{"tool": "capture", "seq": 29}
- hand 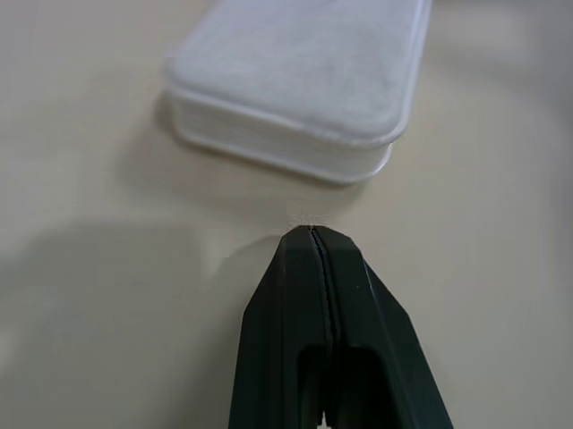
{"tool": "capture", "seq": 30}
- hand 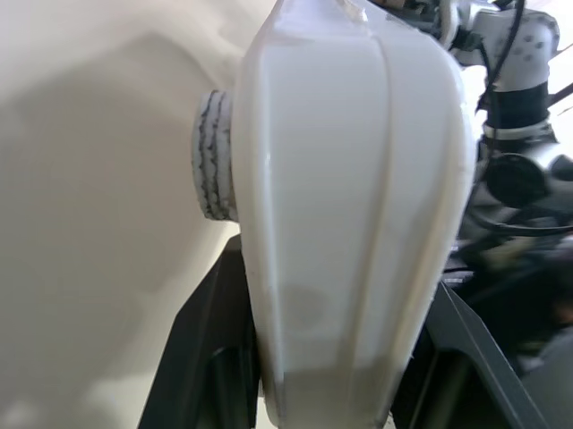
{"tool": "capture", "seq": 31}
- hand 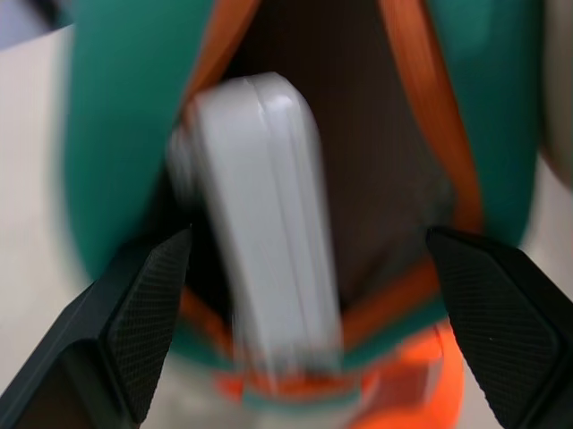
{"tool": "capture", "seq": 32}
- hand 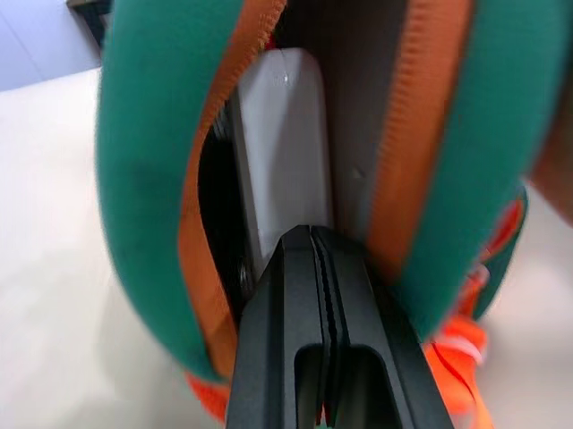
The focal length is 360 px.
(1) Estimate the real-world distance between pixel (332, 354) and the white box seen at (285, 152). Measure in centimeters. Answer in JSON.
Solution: {"result_cm": 4.6}
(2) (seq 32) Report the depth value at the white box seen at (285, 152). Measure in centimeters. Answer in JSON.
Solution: {"result_cm": 8.4}
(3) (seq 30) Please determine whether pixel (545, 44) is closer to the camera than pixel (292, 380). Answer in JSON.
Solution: {"result": false}
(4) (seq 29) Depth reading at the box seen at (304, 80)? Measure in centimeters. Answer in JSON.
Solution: {"result_cm": 10.7}
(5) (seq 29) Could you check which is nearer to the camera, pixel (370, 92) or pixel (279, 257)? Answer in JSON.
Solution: {"result": "pixel (279, 257)"}
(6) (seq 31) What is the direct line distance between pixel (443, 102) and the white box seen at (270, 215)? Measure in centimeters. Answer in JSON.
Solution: {"result_cm": 4.5}
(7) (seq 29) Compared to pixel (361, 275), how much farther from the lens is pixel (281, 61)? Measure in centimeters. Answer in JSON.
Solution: {"result_cm": 4.2}
